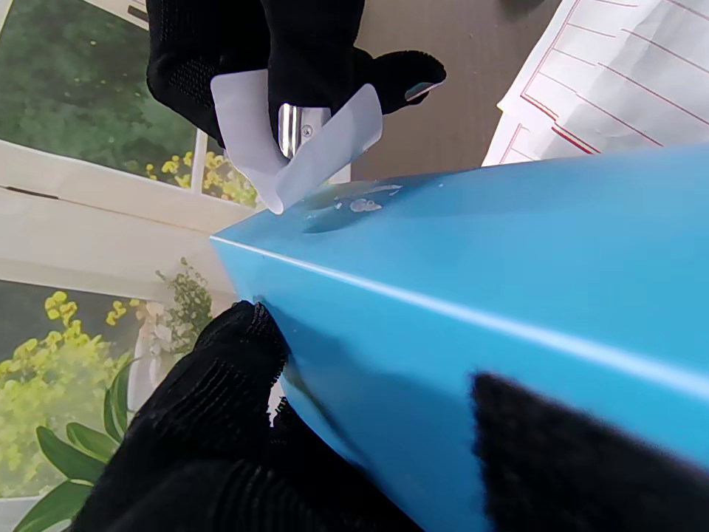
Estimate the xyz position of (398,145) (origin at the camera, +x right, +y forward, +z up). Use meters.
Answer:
(0.047, 0.458, 0.132)

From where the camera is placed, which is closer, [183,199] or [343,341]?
[343,341]

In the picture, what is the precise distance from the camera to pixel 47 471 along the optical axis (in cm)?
31.0

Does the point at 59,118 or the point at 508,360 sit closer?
the point at 508,360

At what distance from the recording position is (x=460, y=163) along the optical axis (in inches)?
14.19

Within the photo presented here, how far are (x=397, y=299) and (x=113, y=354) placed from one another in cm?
38.8

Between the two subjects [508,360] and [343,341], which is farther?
[343,341]

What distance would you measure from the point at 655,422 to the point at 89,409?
416mm

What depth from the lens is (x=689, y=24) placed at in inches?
7.61

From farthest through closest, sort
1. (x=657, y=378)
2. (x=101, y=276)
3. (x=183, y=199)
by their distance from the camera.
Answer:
(x=183, y=199) > (x=101, y=276) > (x=657, y=378)

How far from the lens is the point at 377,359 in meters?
0.07

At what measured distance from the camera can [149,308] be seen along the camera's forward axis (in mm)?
391

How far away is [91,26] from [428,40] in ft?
1.21

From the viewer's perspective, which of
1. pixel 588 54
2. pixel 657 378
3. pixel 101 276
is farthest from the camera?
pixel 101 276

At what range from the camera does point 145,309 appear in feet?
1.28

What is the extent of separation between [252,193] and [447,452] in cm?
46.5

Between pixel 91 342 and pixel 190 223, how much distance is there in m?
0.16

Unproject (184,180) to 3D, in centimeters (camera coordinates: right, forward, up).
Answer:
(-19.2, 44.7, 9.6)

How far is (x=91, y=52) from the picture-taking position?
42.7cm

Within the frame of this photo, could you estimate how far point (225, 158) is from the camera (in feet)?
1.59

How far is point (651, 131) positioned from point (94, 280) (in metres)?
0.43

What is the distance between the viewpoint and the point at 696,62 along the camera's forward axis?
19.3 centimetres

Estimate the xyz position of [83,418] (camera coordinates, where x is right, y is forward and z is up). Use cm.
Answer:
(-23.9, 33.4, -13.4)
